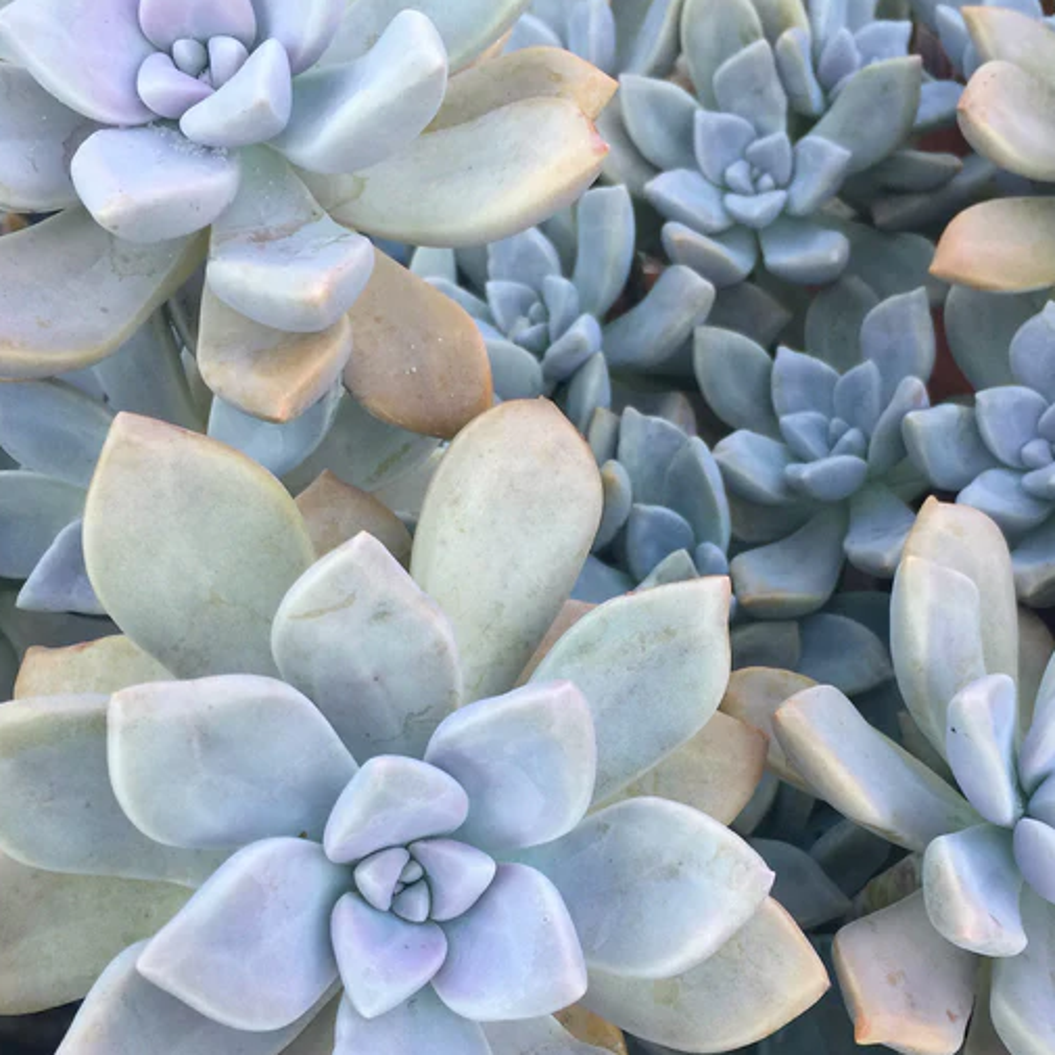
Compare the depth of the young rosette at (817, 448) and the thick fleshy leaf at (473, 176). Which is farther? Reply in plain English.

The young rosette is further away.

what length is the young rosette at (817, 448)
I need it in millimeters. Reply in plain English.

Estimated 55 mm.

I'd like to know the distance between the young rosette at (817, 448) and the thick fleshy leaf at (473, 176). I need it in millimeters. Reply in plain English.

Straight line: 93 mm.

